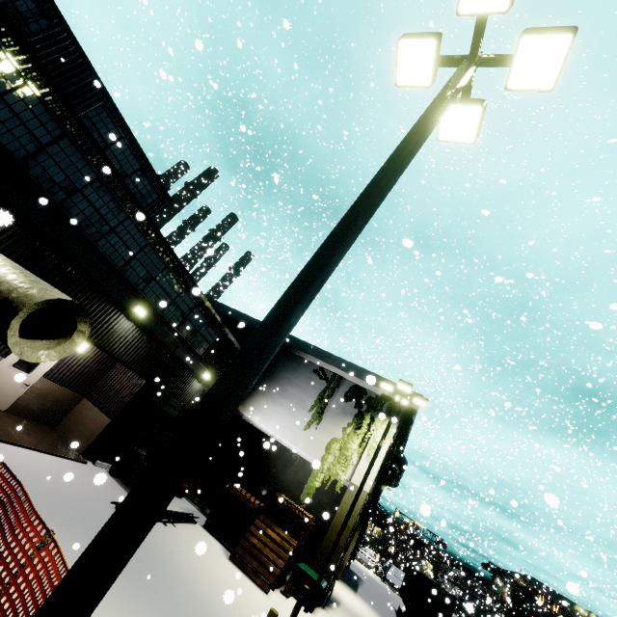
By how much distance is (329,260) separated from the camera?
8.77ft

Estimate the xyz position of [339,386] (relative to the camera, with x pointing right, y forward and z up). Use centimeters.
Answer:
(196, 1925, -484)

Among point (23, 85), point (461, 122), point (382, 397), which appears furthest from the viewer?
point (382, 397)

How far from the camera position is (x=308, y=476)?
2016 centimetres

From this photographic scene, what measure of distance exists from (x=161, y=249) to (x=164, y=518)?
10.0m

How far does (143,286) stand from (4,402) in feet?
20.1

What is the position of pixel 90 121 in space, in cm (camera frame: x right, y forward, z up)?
(-790, 1116, 675)

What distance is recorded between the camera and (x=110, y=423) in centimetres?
1252

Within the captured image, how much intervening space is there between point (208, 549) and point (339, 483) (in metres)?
6.95

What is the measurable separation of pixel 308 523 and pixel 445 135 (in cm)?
1471

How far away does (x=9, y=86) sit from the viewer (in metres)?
7.18

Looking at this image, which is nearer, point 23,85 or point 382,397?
point 23,85

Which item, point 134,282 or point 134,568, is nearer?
point 134,568

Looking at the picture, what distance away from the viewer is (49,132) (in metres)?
8.05

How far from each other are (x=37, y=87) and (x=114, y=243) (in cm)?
430

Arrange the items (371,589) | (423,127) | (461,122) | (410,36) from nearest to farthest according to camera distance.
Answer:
(423,127) → (410,36) → (461,122) → (371,589)

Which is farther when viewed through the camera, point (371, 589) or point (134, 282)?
point (371, 589)

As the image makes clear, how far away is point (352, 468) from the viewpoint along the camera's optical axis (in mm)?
16453

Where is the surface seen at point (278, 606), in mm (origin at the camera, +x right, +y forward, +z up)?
(-1037, 10539, -10193)

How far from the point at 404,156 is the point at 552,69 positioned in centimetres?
312

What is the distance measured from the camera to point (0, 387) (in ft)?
34.9

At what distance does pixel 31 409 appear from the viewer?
11.7 meters

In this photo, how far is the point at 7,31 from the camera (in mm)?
6777
